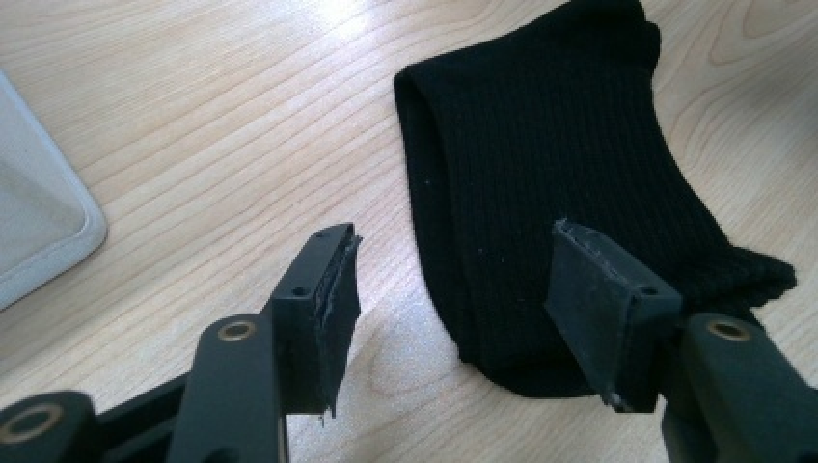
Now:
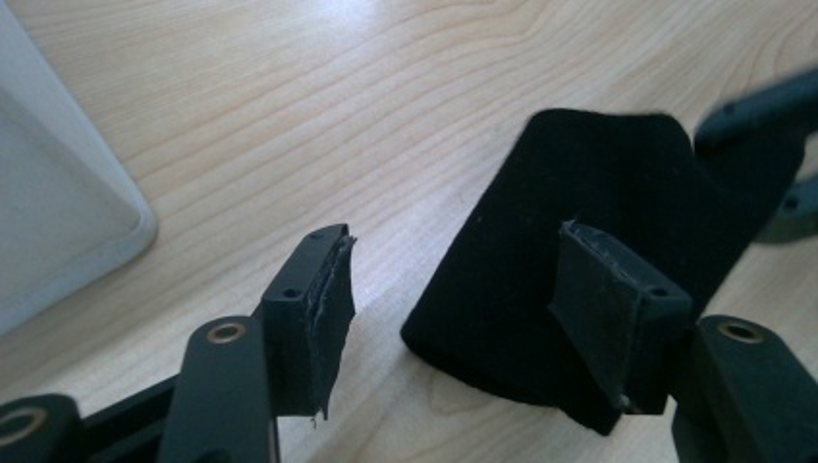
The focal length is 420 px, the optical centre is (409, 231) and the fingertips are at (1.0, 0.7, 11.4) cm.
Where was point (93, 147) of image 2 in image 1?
[45, 158]
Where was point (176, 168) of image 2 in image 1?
[128, 173]
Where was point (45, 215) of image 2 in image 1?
out of view
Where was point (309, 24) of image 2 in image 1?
[262, 27]
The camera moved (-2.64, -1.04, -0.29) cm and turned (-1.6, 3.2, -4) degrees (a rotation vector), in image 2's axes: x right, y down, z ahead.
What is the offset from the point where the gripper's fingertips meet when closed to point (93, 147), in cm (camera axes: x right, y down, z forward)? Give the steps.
Same point in image 1: (45, 158)
Lens distortion: small
With the camera's turn undone = (45, 158) rotated by (1.6, -3.2, 4) degrees = (6, 114)
Disparity in x = 6 − 93 = -87 px
Pixels from centre = 6 − 409 = -403 px
Depth = (focal length × move right − pixels from centre × move ahead) / disparity = (420 × (-2.64) − (-403) × (-0.29)) / (-87) = (-1108.8 − 116.87) / (-87) = -1225.67 / (-87) = 14.1 cm
Right of the camera = (x − centre x) × depth / focal length = (93 − 409) × 14.1 / 420 = -10.6 cm
Down from the camera = (y − centre y) × depth / focal length = (147 − 231) × 14.1 / 420 = -2.8 cm
Offset = (right, down, depth) − fingertips = (-10.6, -2.8, 14.1) − (1.0, 0.7, 11.4) = (-11.6, -3.5, 2.7) cm
Between the fingers? no
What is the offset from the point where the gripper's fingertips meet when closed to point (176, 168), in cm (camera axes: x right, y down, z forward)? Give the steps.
Same point in image 1: (128, 173)
Lens distortion: small
With the camera's turn undone = (128, 173) rotated by (1.6, -3.2, 4) degrees = (97, 137)
Disparity in x = 97 − 176 = -79 px
Pixels from centre = 97 − 409 = -312 px
Depth = (focal length × move right − pixels from centre × move ahead) / disparity = (420 × (-2.64) − (-312) × (-0.29)) / (-79) = (-1108.8 − 90.48) / (-79) = -1199.28 / (-79) = 15.2 cm
Right of the camera = (x − centre x) × depth / focal length = (176 − 409) × 15.2 / 420 = -8.4 cm
Down from the camera = (y − centre y) × depth / focal length = (168 − 231) × 15.2 / 420 = -2.3 cm
Offset = (right, down, depth) − fingertips = (-8.4, -2.3, 15.2) − (1.0, 0.7, 11.4) = (-9.4, -3.0, 3.8) cm
Between the fingers? no
